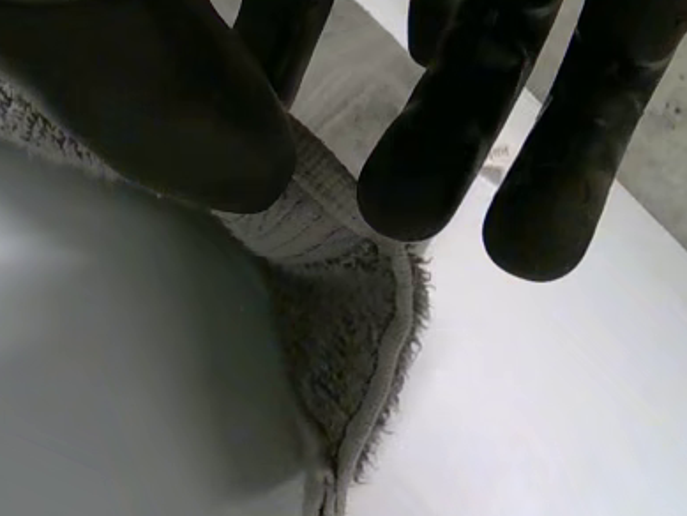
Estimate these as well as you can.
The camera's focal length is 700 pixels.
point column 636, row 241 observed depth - 21.5 inches
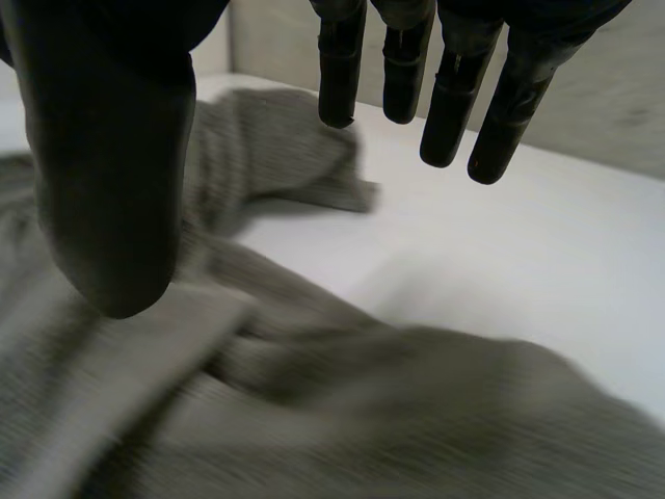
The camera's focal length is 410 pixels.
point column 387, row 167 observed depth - 19.0 inches
